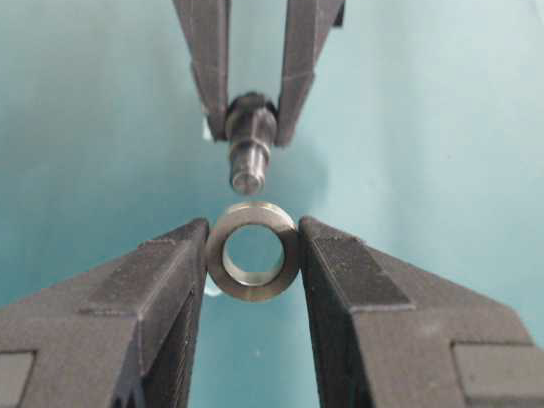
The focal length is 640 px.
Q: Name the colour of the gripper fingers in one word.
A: Grey
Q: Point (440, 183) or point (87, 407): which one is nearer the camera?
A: Point (87, 407) is closer.
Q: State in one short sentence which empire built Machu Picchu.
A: The Inca Empire built Machu Picchu.
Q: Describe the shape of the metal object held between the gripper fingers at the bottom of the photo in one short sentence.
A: It is a round ring with a hole through the middle.
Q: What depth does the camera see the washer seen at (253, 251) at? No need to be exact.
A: The depth is 23 centimetres.
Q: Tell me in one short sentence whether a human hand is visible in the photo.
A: No, there is no human hand visible in the photo.
